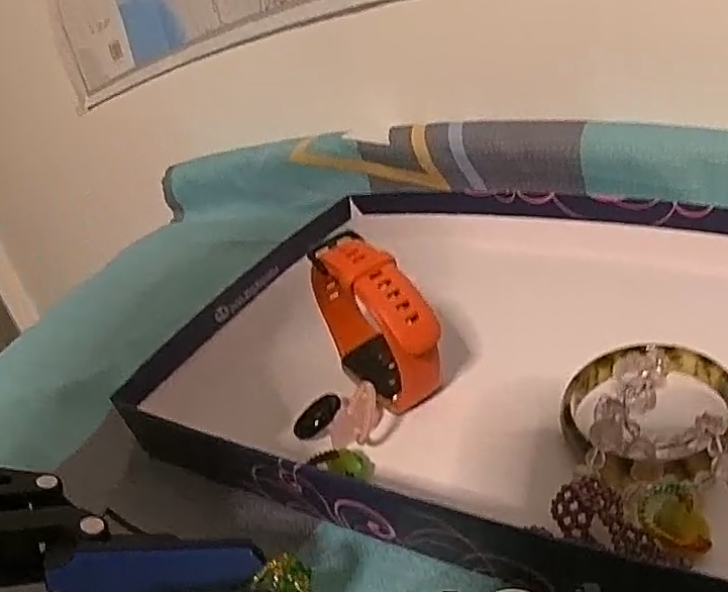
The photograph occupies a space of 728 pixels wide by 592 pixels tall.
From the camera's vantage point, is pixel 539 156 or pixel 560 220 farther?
pixel 539 156

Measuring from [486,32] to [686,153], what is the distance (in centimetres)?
14.6

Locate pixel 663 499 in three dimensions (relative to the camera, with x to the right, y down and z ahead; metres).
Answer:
(0.079, 0.052, 0.143)

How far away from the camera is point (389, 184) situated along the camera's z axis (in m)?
0.451

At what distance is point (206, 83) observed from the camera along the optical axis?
554mm

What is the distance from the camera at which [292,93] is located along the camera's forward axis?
49.3 cm

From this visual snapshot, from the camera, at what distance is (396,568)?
0.173 meters

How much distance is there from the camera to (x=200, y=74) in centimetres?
55.3

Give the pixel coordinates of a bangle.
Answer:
[653, 401]

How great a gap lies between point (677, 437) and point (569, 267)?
0.131m

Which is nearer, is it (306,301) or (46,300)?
(306,301)

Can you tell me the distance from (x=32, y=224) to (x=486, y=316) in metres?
1.046

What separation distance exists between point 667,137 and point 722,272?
0.102 metres

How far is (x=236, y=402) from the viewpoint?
10.76 inches

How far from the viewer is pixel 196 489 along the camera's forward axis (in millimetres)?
236

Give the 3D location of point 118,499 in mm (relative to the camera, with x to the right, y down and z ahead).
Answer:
(-112, 81, 249)

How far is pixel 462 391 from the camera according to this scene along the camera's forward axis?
23.1 cm
